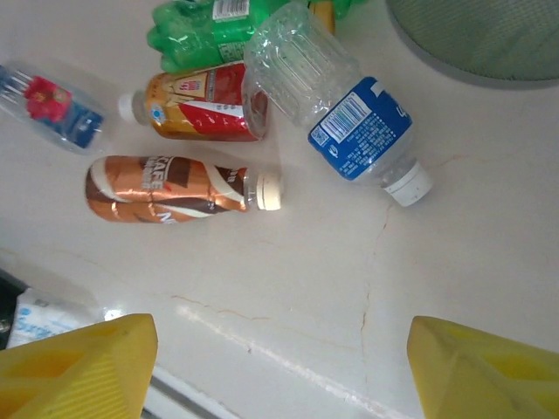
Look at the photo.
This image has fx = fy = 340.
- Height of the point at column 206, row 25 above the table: 5.8 cm
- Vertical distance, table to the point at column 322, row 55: 7.5 cm
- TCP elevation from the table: 19.1 cm
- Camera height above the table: 28.5 cm
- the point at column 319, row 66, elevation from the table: 7.4 cm
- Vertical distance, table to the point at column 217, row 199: 3.8 cm
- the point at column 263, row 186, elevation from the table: 3.1 cm
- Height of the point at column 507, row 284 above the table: 0.0 cm
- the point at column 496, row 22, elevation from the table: 7.5 cm
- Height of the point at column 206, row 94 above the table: 5.8 cm
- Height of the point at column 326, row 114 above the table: 6.6 cm
